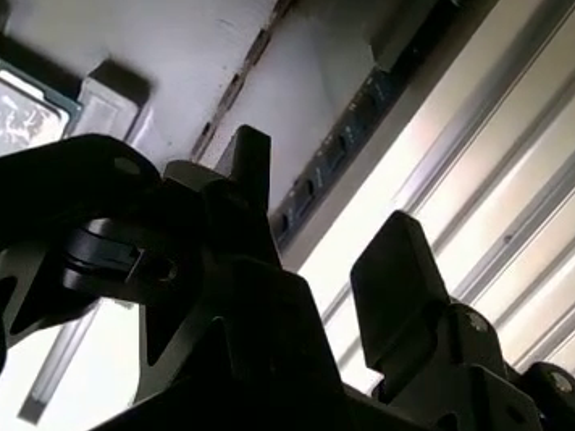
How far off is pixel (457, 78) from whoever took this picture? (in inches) Around 7.6 inches
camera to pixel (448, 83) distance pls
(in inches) Around 7.7 inches
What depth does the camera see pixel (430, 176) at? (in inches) Around 8.3 inches
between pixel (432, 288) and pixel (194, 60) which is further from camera Pixel (194, 60)
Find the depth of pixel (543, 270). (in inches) Around 8.8 inches
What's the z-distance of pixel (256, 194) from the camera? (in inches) Around 4.9 inches
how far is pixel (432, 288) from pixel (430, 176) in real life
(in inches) Around 3.6 inches
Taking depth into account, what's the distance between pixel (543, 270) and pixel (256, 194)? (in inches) Around 5.5 inches
